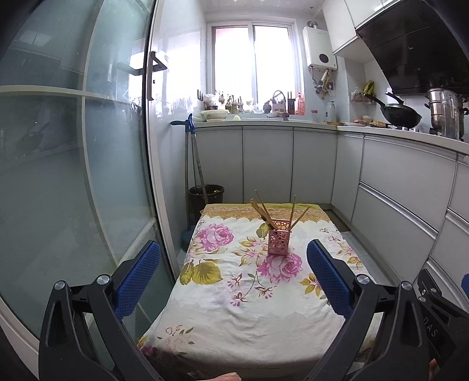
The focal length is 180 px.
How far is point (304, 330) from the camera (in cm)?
29.1
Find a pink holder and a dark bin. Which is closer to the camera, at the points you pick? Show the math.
Pink holder: pixel (279, 237), depth ≈ 55.5 cm
Dark bin: pixel (196, 196), depth ≈ 121.0 cm
Compare the depths: 55.5 < 121.0
Closer: pink holder
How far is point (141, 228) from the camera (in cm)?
47.4
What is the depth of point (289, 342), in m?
0.27
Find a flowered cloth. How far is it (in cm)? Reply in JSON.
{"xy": [246, 311], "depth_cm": 36.3}
